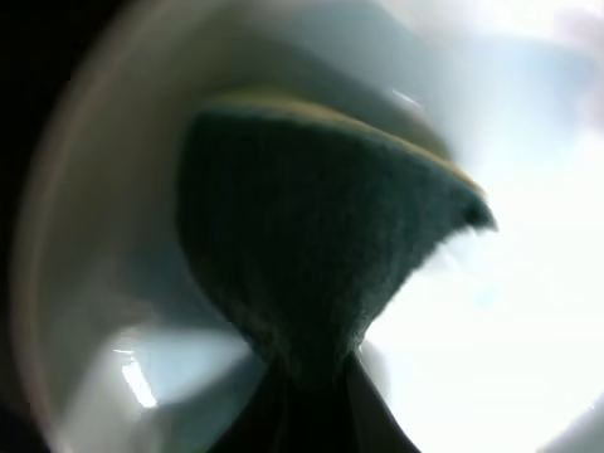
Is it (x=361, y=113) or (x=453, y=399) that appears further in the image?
(x=453, y=399)

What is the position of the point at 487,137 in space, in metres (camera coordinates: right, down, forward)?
(0.045, -0.021, 0.097)

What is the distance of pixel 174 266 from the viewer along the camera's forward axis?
0.333 ft

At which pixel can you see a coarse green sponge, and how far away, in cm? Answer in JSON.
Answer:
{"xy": [301, 213], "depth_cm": 9.4}

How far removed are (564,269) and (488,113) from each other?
5.2 cm

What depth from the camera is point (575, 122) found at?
0.323 ft

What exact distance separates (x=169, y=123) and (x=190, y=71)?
1.3cm

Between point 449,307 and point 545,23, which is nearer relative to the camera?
point 545,23

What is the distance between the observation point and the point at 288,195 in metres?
0.09

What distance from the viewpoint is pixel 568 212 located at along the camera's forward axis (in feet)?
0.35

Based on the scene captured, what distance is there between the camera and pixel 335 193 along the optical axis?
95 millimetres

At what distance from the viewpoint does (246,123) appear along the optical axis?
0.306ft

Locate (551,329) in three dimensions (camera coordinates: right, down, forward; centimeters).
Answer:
(7.4, 3.1, 11.8)

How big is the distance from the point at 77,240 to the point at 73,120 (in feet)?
0.09

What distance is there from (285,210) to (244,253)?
0.01 meters

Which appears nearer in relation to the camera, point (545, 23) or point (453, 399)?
point (545, 23)

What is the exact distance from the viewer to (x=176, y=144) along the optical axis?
95 mm

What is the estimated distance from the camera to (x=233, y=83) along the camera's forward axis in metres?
0.09
